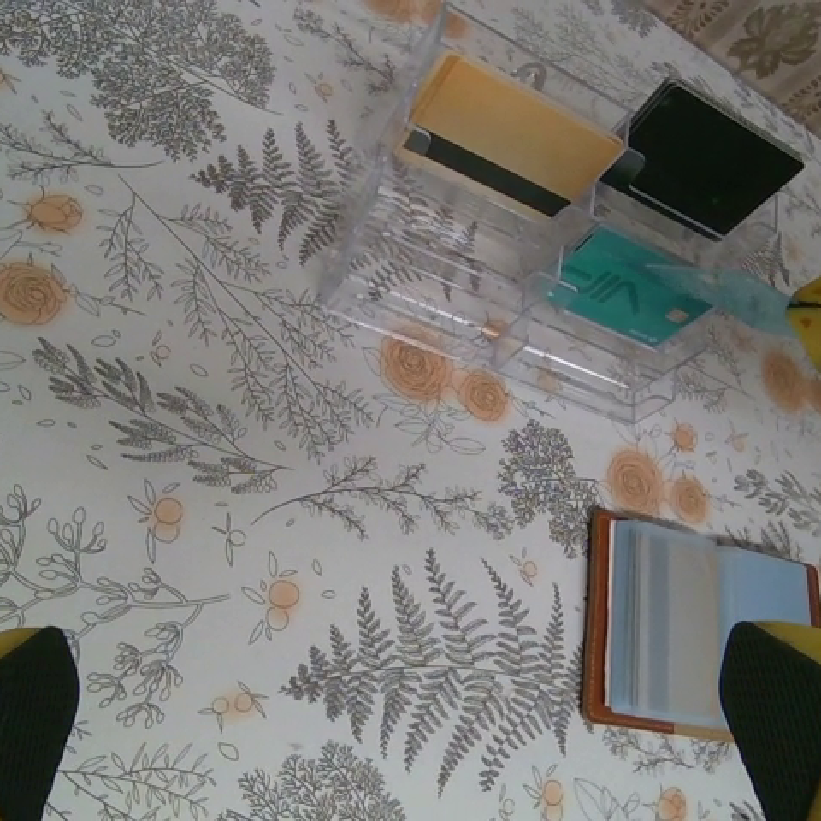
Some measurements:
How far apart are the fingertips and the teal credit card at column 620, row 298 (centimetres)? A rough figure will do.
About 29 centimeters
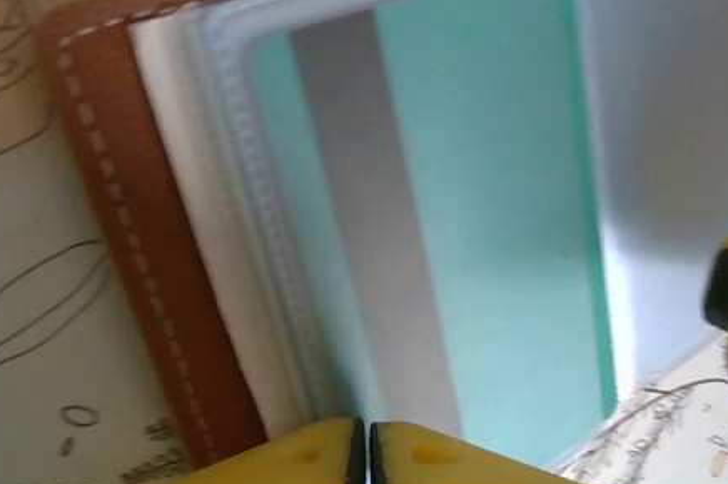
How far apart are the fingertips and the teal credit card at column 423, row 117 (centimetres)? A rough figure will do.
About 5 centimeters
